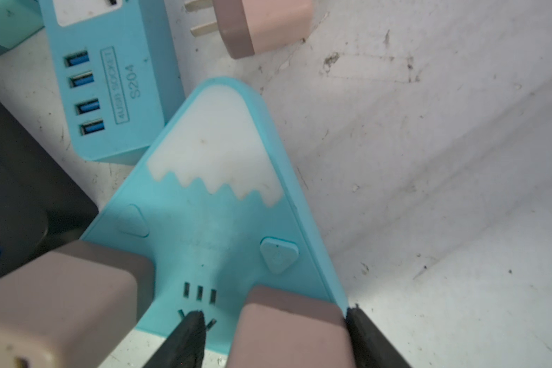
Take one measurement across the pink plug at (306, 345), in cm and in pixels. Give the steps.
Real size: about 4.1 cm
Endpoints: (232, 345), (351, 345)
Apparent size = 351 - 232 = 119 px
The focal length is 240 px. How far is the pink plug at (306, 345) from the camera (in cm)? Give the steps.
Distance from the camera = focal length * real size / apparent size = 240 * 4.1 / 119 = 8.3 cm
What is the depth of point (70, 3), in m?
0.113
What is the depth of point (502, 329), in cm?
13.1
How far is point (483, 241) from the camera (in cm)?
13.0
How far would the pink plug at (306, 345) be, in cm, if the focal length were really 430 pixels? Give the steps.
Distance from the camera = focal length * real size / apparent size = 430 * 4.1 / 119 = 14.8 cm
